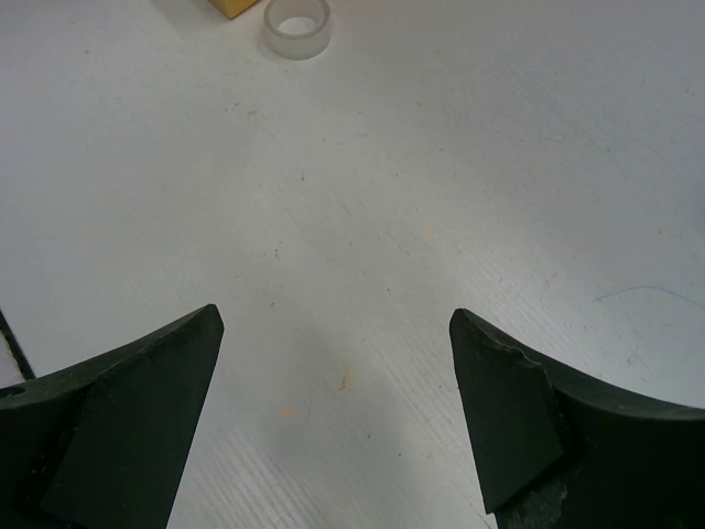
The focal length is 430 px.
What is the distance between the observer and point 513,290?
10.65 inches

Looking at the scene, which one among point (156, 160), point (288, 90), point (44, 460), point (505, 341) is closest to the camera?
point (44, 460)

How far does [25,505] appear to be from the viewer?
0.214 ft

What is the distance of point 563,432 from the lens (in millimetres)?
73

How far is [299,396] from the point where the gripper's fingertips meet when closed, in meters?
0.116

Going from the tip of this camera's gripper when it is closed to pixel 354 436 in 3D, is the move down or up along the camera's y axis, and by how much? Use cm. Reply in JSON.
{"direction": "down", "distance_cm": 7.6}

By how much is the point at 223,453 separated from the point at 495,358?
0.187 m

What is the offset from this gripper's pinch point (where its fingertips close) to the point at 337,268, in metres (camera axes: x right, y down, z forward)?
(-0.003, -0.018, 0.125)

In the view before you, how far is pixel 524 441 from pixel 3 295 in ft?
1.016

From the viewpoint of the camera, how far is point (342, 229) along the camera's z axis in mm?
283

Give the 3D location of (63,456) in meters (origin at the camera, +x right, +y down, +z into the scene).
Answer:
(-0.047, 0.030, 0.069)

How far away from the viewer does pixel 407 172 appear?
29.8 cm

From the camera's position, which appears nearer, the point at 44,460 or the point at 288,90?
the point at 44,460

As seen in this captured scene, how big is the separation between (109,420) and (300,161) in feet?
0.792

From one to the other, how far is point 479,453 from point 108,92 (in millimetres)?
347

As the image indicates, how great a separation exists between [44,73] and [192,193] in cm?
16.2

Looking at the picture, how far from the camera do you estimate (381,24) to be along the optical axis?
1.122ft

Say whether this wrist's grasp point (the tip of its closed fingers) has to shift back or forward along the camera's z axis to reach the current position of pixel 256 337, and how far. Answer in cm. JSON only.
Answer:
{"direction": "forward", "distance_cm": 11.0}

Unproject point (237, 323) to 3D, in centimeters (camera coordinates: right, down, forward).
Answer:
(-7.0, 3.2, 26.2)

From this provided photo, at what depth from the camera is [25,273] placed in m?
0.271

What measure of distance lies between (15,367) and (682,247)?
42.3 centimetres

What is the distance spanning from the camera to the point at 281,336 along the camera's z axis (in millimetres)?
259

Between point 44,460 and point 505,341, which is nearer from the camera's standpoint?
point 44,460

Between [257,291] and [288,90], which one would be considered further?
[288,90]

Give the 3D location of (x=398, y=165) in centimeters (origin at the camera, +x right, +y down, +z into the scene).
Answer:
(3.1, -7.3, 29.9)

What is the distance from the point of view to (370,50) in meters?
0.333

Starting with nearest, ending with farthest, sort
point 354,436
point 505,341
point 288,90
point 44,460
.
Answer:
point 44,460, point 505,341, point 354,436, point 288,90
